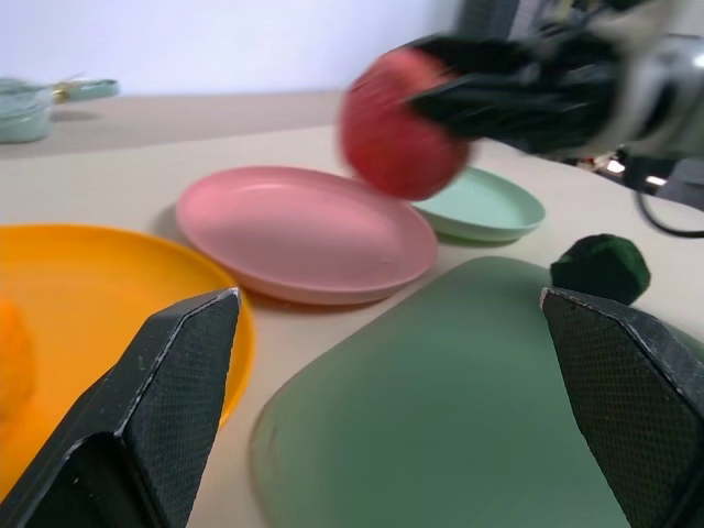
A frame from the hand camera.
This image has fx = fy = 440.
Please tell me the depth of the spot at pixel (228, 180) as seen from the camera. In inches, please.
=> About 14.4in
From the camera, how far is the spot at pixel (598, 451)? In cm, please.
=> About 7.9cm
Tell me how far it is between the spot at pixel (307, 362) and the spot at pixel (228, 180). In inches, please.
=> About 7.9in
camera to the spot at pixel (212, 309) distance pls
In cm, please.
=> About 8.6cm
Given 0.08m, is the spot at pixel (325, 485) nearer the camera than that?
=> No
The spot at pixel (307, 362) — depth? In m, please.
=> About 0.231m
